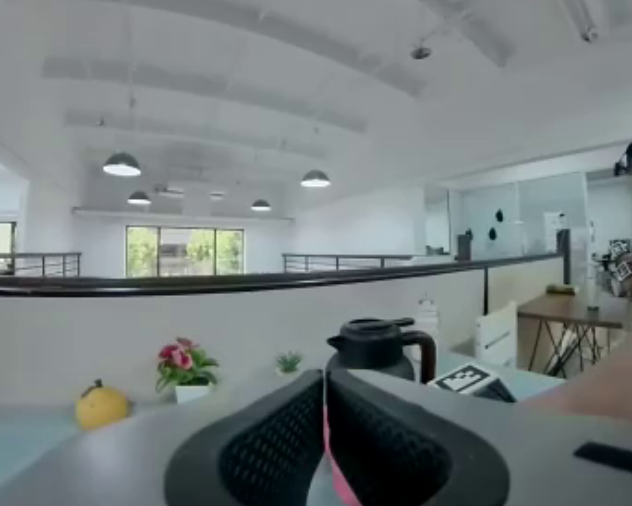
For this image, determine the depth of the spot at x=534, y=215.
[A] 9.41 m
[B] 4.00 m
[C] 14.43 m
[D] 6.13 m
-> B
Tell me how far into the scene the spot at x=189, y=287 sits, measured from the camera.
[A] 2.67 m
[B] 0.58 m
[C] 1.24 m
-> B
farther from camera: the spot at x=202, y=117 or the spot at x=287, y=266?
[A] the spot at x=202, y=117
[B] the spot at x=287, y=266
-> B
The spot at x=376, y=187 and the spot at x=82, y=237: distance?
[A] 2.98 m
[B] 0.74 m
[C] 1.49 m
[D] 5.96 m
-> D
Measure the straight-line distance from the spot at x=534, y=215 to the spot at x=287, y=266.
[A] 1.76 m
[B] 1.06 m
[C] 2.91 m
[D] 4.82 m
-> D
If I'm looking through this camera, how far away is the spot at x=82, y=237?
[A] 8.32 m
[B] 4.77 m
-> B
